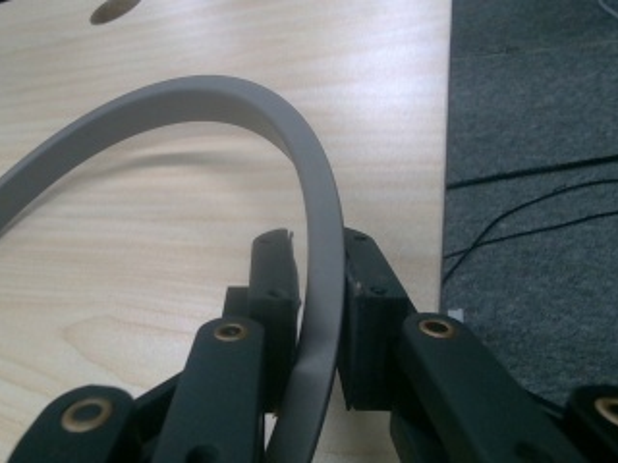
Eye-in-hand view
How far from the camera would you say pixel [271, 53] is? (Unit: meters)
~0.220 m

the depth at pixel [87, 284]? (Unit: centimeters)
~15.9 cm

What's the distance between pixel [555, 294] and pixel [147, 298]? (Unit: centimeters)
~79.3 cm

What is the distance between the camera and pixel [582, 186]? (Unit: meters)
~0.872 m

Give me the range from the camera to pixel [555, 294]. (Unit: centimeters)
~77.0 cm

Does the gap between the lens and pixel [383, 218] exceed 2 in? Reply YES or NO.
YES

